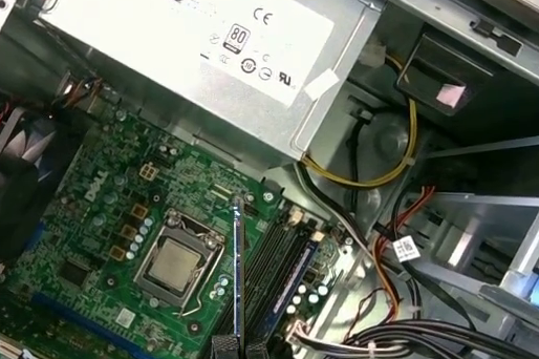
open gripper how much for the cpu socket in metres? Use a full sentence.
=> A grasp on the cpu socket requires a jaw opening of about 0.048 m.
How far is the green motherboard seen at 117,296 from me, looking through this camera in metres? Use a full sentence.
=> As far as I can tell, the green motherboard seen at 117,296 is 0.326 m from the camera.
